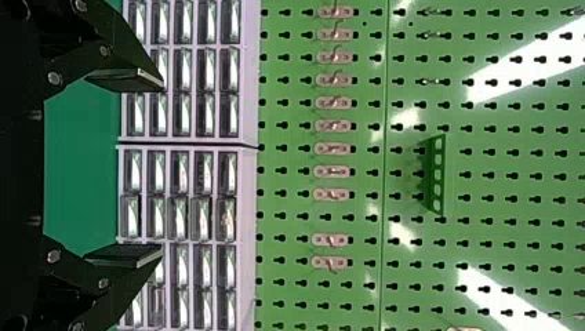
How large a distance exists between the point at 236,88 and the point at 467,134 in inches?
19.25

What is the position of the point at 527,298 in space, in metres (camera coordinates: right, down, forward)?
(0.502, 0.280, 0.632)

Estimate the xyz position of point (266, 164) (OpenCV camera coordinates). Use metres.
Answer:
(-0.059, -0.008, 0.658)

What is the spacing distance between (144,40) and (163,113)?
13.3 cm

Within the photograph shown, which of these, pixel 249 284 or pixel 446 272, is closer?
pixel 249 284

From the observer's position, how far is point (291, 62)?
0.652 m

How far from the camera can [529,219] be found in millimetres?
629

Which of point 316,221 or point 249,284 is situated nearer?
point 249,284

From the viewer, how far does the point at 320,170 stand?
650mm

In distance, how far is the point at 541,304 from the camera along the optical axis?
63.1 centimetres

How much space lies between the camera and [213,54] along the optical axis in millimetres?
508

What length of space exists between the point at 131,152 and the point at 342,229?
442 millimetres

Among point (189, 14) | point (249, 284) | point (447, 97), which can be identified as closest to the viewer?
point (189, 14)

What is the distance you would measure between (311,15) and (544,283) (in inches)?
30.09

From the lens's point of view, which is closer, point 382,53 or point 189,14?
point 189,14

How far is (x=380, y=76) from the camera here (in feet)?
2.105

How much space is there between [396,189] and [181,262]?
1.479 feet

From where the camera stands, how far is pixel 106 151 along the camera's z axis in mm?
496

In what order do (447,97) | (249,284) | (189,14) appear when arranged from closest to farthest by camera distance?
(189,14) → (249,284) → (447,97)

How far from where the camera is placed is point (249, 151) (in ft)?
1.859

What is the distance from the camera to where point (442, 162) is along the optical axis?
0.574m

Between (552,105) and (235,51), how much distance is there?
661 millimetres

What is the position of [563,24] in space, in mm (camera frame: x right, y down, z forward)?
(566, -303, 620)
